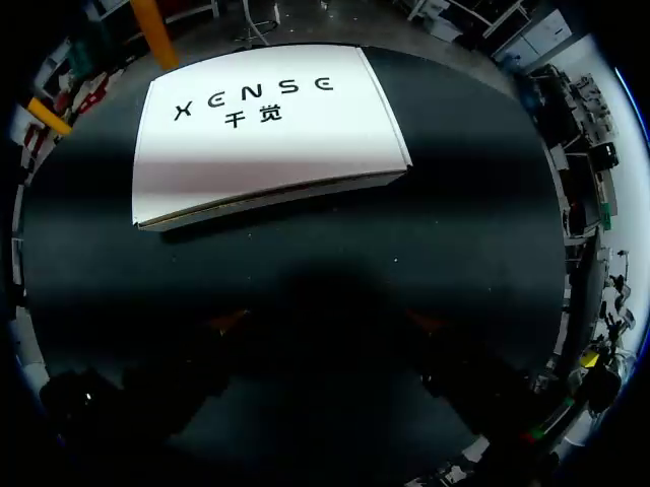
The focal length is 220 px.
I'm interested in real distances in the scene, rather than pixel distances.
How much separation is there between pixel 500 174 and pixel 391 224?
203mm

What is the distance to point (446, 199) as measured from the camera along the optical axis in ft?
0.61

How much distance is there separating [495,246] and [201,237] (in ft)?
0.99

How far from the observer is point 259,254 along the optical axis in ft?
0.50

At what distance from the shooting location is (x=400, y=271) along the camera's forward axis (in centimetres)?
17.1

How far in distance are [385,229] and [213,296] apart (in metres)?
0.15

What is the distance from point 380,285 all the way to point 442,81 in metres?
0.29

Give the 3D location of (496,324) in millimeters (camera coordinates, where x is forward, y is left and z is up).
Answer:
(191, -213, -109)

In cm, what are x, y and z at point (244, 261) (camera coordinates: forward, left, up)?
(15.0, 6.1, -1.7)

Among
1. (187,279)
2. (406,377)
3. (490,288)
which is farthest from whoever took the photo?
(490,288)

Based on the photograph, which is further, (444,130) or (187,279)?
(444,130)

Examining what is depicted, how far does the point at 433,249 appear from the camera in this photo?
17.9cm

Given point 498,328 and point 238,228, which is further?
point 498,328

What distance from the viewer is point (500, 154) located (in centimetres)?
21.9

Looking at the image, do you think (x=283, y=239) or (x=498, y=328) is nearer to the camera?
(x=283, y=239)

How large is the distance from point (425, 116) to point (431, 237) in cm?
13.9

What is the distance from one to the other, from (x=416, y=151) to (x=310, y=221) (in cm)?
12.7

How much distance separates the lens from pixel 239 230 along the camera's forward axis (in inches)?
5.94

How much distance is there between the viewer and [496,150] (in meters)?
0.22

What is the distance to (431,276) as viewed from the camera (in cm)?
17.6

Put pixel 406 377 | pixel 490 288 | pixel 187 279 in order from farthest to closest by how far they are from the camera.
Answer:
pixel 490 288 → pixel 406 377 → pixel 187 279

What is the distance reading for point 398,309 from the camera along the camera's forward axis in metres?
0.17

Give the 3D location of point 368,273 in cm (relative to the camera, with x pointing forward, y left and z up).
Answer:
(16.6, -3.3, -2.8)
